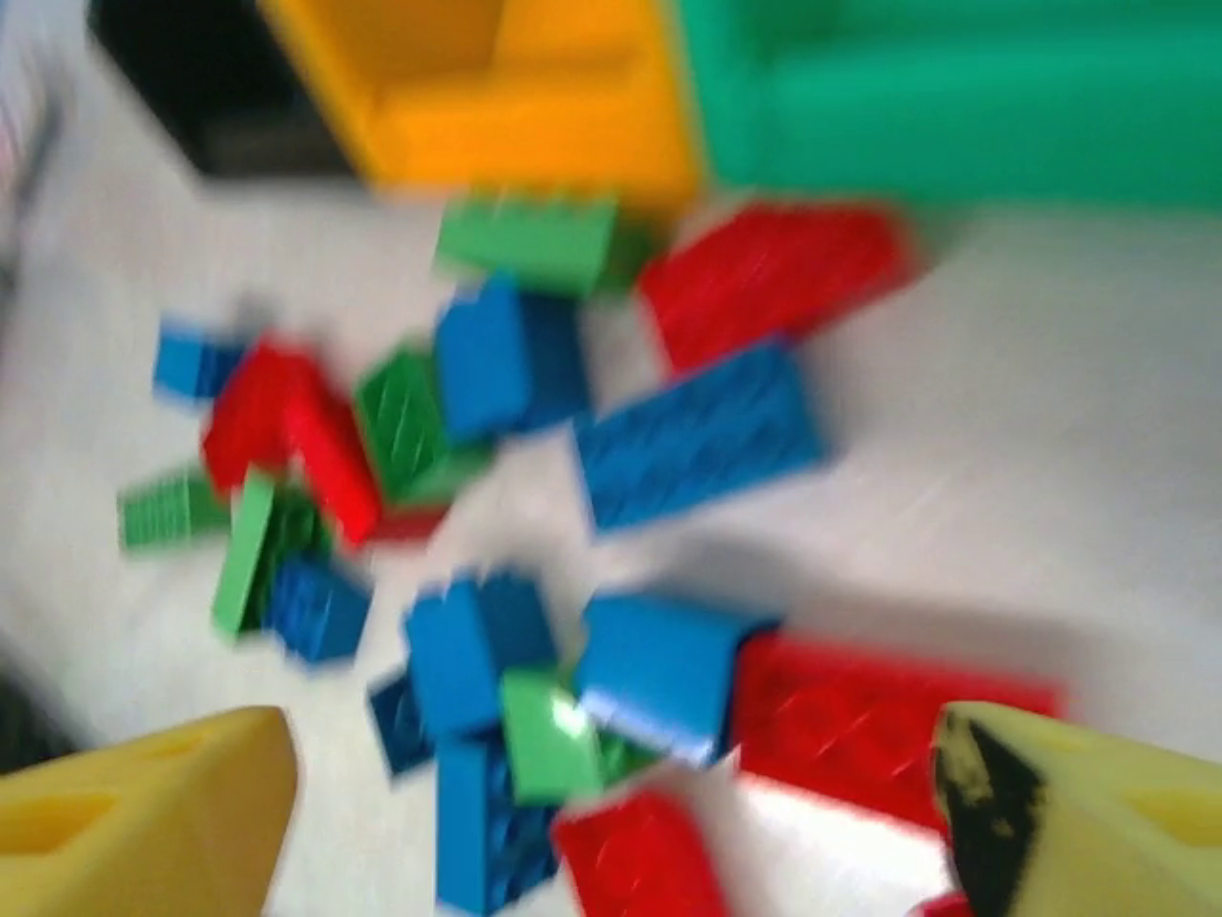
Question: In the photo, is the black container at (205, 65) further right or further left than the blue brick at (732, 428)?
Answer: left

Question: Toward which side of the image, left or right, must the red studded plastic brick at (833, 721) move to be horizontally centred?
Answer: left

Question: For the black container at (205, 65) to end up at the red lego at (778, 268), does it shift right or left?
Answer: right

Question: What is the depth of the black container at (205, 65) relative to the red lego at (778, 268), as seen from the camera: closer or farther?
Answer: farther

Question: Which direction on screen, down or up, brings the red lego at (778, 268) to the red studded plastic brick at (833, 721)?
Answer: down

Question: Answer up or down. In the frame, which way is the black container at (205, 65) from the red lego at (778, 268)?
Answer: up

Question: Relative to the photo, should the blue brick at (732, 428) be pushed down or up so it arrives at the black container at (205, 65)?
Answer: up

